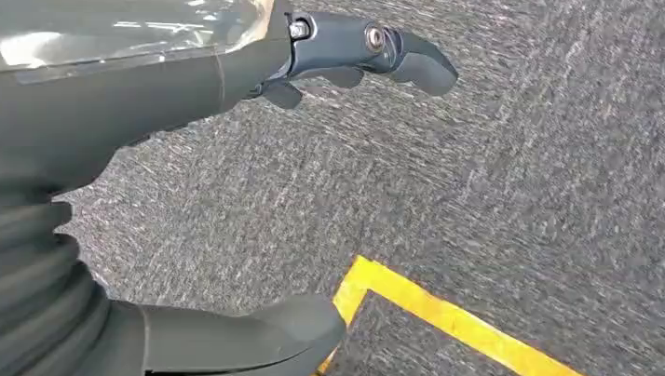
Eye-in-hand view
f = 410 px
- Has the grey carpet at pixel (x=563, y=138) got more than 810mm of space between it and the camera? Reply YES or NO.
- NO
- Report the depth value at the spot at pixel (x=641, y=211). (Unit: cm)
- roughly 43.1cm
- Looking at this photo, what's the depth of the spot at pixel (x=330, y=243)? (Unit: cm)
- roughly 51.9cm
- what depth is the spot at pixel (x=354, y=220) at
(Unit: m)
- roughly 0.516m
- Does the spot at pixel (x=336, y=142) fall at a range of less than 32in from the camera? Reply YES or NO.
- YES
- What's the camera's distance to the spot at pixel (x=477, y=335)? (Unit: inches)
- roughly 17.8in
